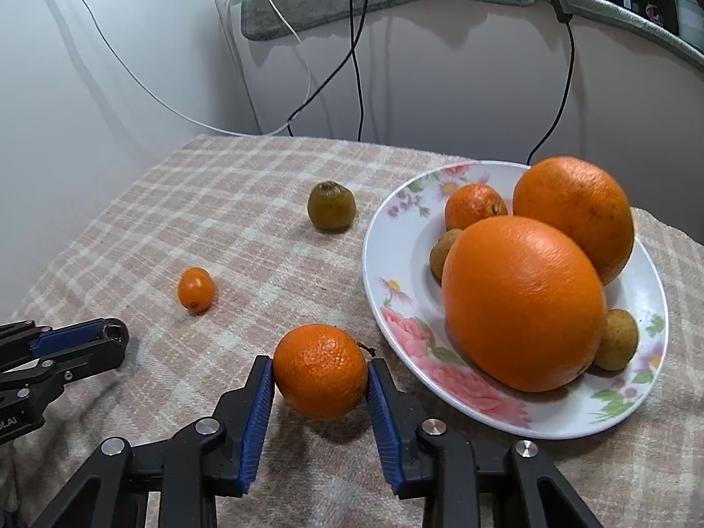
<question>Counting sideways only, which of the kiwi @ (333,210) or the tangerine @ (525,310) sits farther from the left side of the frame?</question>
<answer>the tangerine</answer>
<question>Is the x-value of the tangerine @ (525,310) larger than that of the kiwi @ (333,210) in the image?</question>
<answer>yes</answer>
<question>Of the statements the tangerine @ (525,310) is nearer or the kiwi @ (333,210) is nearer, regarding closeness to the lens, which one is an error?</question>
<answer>the kiwi is nearer</answer>
